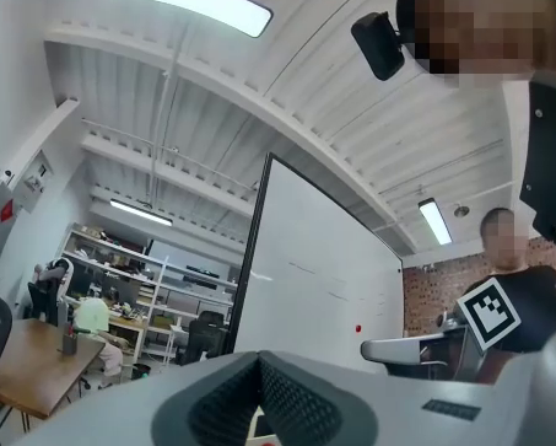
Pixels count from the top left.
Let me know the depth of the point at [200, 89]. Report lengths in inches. ~67.1 in
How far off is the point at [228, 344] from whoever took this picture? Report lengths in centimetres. ~36.7 cm
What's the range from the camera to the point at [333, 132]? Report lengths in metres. ~2.066 m
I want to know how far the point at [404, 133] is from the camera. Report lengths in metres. ~1.874 m
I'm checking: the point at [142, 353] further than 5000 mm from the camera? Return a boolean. false
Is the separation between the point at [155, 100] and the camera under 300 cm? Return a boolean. true
